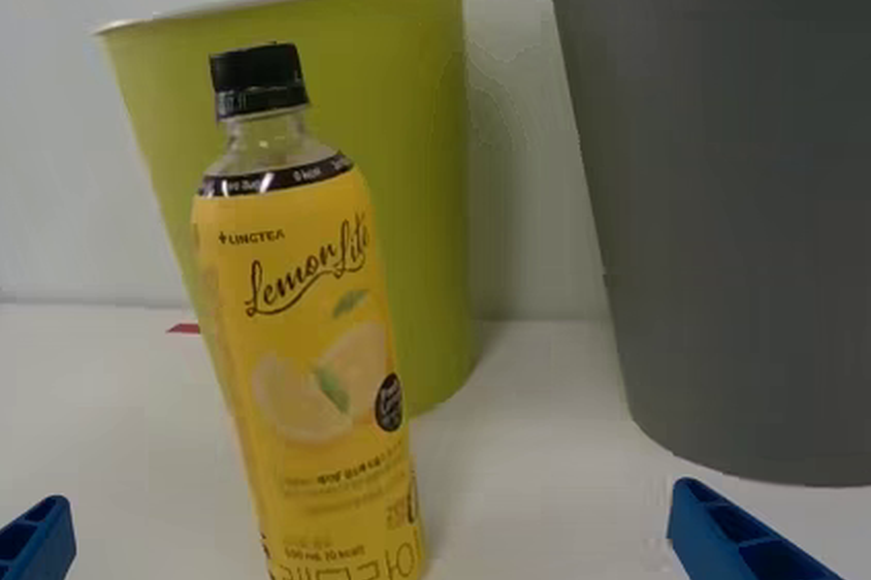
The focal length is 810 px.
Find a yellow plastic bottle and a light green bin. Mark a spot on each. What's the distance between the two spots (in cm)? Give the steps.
Yellow plastic bottle: at (310, 351), depth ~ 26.5 cm
Light green bin: at (327, 110), depth ~ 37.6 cm
Difference in the image plane ~ 10.2 cm
Depth difference = 37.6 - 26.5 = 11.1 cm
Distance = sqrt(difference in the image plane**2 + depth difference**2) = sqrt(10.2**2 + 11.1**2) = 15.1 cm
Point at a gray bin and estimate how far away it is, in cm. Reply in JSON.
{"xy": [748, 211], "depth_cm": 30.4}
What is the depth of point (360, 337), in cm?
27.2
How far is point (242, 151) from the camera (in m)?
0.265
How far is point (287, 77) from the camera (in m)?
0.260
